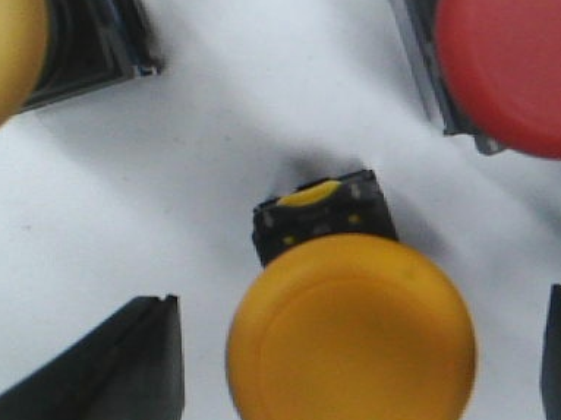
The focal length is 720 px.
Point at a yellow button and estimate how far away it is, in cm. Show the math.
Pixel: (352, 340)
Opposite edges: (227, 357), (475, 357)
Size in pixels = 475 - 227 = 248 px
Real size ≈ 3.8 cm
Depth = focal length · real size / size in pixels = 720 · 3.8 / 248 = 11.0 cm
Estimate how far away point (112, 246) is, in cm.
17.7
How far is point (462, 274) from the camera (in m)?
0.184
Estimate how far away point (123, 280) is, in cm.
17.9
